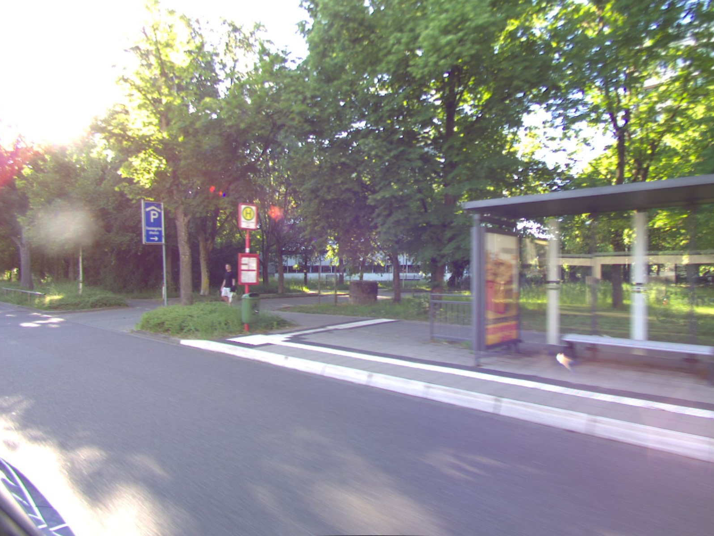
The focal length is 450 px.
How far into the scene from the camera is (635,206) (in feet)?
20.7

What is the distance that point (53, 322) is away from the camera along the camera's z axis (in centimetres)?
1719

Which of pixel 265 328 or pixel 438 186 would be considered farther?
pixel 438 186

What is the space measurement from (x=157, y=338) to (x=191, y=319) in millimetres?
911

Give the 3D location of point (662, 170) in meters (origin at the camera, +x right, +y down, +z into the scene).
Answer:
(16.66, -5.12, 23.48)

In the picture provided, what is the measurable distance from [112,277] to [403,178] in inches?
1059

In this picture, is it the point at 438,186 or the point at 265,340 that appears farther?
the point at 438,186

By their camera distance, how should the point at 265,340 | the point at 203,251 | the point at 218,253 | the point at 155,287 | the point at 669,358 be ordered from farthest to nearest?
the point at 218,253 > the point at 155,287 > the point at 203,251 > the point at 265,340 > the point at 669,358

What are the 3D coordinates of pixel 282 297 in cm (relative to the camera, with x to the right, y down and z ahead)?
(-443, 171, 2681)

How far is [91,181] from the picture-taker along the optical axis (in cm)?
2189

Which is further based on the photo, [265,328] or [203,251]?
[203,251]

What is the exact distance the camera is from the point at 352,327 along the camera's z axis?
38.8 feet

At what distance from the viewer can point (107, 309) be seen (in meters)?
19.9

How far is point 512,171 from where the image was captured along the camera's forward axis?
38.8 ft

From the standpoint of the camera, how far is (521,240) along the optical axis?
756 centimetres

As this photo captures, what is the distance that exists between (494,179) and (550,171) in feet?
6.04

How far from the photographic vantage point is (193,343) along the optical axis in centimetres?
1011

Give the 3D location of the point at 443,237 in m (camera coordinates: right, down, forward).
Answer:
(2.64, -0.89, 13.42)

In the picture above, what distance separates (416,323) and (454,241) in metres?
2.73

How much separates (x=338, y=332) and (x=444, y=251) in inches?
186

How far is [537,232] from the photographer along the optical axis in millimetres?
31509

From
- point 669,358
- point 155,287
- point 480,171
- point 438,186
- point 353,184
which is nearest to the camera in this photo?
point 669,358

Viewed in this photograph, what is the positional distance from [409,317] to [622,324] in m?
5.87
